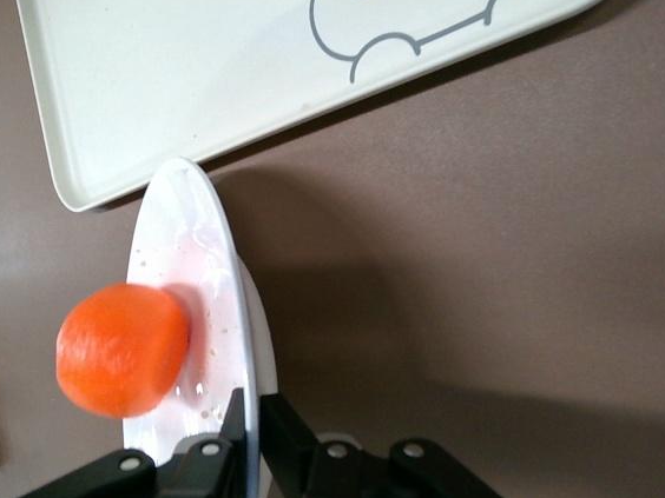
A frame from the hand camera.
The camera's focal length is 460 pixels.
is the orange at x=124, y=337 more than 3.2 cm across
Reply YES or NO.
YES
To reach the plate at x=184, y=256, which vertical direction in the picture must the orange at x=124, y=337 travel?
up
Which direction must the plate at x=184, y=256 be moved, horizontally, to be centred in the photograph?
right
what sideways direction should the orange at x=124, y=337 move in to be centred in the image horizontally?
right
